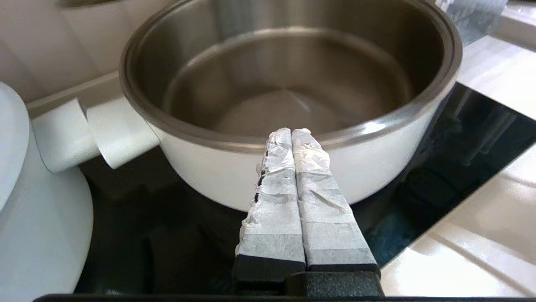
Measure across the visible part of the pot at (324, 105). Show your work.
True size ≈ 24.3 cm
Endpoints: (131, 105), (438, 105)
Size in the image = 438 - 131 = 307 px
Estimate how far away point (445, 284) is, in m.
0.220
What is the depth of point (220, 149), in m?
0.193
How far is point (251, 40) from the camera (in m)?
0.384
